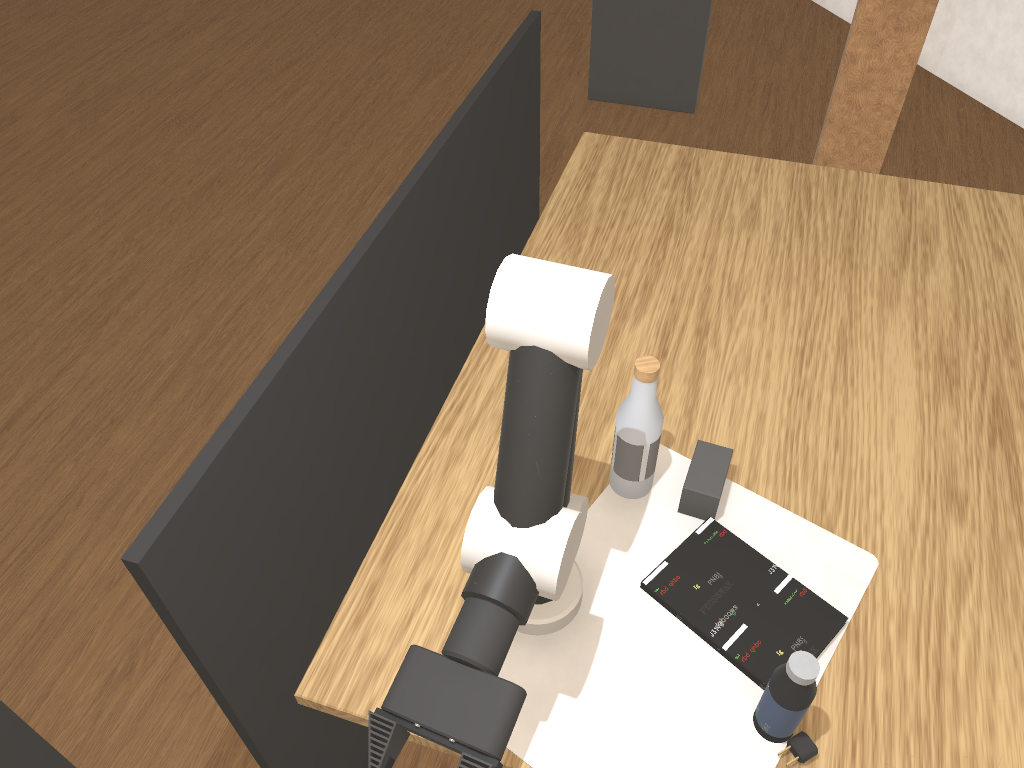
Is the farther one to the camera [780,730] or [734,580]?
[734,580]

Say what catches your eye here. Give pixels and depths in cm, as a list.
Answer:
- block [705, 480]: 107.6 cm
- plug [801, 748]: 87.7 cm

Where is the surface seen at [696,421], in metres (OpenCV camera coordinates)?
(0.276, 0.056, 1.226)

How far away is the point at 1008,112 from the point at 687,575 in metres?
3.366

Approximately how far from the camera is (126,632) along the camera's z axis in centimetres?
190.8

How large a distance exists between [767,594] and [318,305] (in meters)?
0.667

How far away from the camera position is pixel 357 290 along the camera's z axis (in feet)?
3.691

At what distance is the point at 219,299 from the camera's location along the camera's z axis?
8.985 feet

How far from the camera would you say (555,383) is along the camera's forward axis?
71.8 centimetres

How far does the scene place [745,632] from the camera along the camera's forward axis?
0.973 m

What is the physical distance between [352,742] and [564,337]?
1128mm

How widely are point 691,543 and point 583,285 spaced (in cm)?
49.8

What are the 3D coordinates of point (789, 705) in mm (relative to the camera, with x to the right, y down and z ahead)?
(281, 325, 830)

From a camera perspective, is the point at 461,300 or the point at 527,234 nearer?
the point at 461,300

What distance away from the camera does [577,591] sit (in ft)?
3.252

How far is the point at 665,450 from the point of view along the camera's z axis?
1.185 metres

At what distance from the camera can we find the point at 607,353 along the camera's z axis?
1330 mm

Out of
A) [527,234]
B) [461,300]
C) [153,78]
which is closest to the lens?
[461,300]
